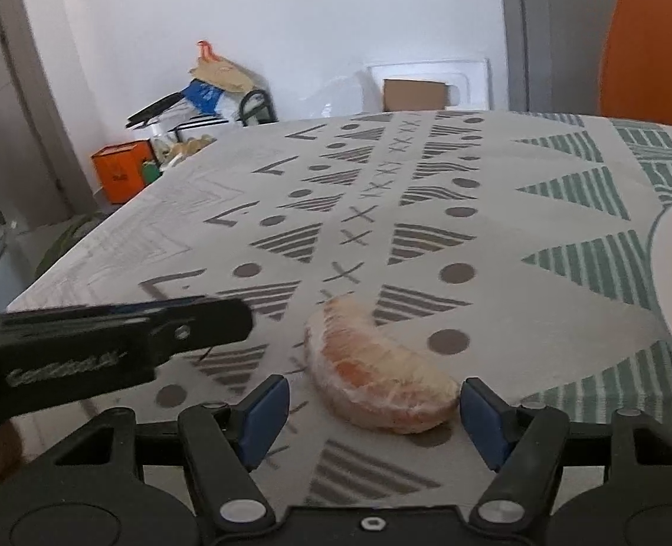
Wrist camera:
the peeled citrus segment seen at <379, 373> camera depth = 16.4 cm
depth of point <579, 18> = 114.1 cm
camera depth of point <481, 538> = 4.9 cm
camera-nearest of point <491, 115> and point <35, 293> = Point <35, 293>
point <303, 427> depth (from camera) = 17.3 cm
